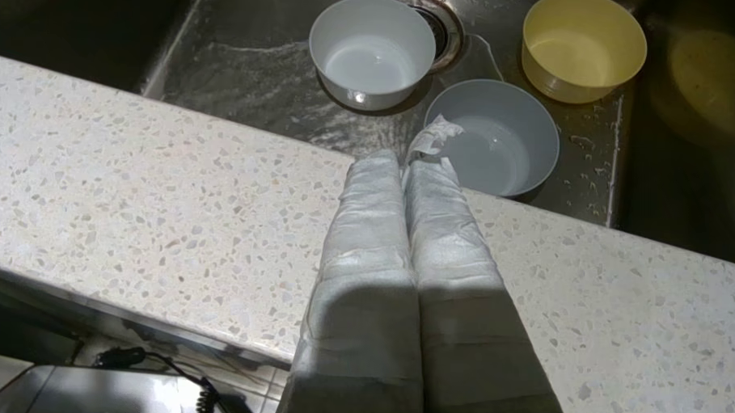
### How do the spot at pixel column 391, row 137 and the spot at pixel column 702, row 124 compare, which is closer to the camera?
In the depth comparison of the spot at pixel column 391, row 137 and the spot at pixel column 702, row 124, the closer one is the spot at pixel column 702, row 124.

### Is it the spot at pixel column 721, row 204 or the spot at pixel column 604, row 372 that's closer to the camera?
Between the spot at pixel column 721, row 204 and the spot at pixel column 604, row 372, the one more in the foreground is the spot at pixel column 604, row 372.

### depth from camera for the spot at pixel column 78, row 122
The spot at pixel column 78, row 122 appears at a camera distance of 24.2 cm.

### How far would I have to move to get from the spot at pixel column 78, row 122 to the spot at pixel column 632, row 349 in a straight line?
The Euclidean distance from the spot at pixel column 78, row 122 to the spot at pixel column 632, row 349 measures 26.9 cm.

